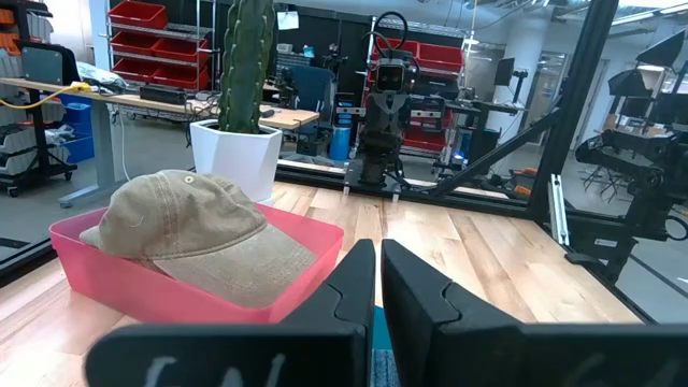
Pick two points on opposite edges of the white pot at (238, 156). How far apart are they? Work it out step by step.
True size ≈ 12.9 cm
Opposite edges: (194, 155), (275, 165)
Size in the image = sqrt((275 - 194)^2 + (165 - 155)^2) = 82 px
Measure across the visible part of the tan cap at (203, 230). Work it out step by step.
True size ≈ 18.5 cm
Opposite edges: (113, 195), (304, 270)
Size in the image = sqrt((304 - 113)^2 + (270 - 195)^2) = 205 px
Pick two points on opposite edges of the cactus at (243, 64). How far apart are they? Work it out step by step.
True size ≈ 6.6 cm
Opposite edges: (222, 62), (267, 68)
Size in the image = sqrt((267 - 222)^2 + (68 - 62)^2) = 45 px
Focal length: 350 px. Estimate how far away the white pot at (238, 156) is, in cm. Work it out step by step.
Distance from the camera = focal length * true size / size in the image = 350 * 12.9 / 82 = 55.1 cm
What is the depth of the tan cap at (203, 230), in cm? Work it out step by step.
Distance from the camera = focal length * true size / size in the image = 350 * 18.5 / 205 = 31.6 cm
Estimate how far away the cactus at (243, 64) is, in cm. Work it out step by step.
Distance from the camera = focal length * true size / size in the image = 350 * 6.6 / 45 = 51.3 cm
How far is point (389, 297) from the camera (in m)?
0.091
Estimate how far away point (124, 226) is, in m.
0.292
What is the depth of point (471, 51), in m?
4.671
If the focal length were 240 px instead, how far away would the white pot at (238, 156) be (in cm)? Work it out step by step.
Distance from the camera = focal length * true size / size in the image = 240 * 12.9 / 82 = 37.8 cm
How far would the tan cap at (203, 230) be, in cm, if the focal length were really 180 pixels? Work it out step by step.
Distance from the camera = focal length * true size / size in the image = 180 * 18.5 / 205 = 16.2 cm
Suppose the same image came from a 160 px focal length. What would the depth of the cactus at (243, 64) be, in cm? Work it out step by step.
Distance from the camera = focal length * true size / size in the image = 160 * 6.6 / 45 = 23.5 cm
